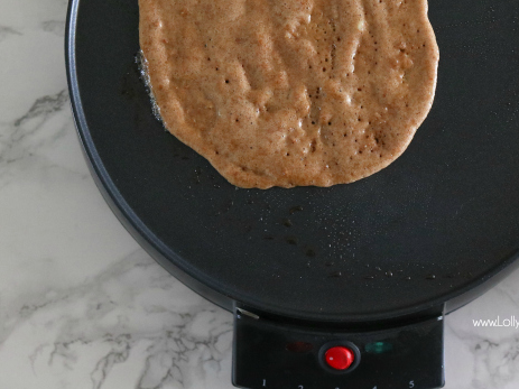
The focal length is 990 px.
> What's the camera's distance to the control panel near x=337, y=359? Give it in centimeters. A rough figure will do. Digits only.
54
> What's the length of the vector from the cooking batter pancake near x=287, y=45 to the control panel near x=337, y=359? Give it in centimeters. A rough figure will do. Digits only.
18
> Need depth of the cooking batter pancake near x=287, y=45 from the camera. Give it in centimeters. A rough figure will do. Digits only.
57
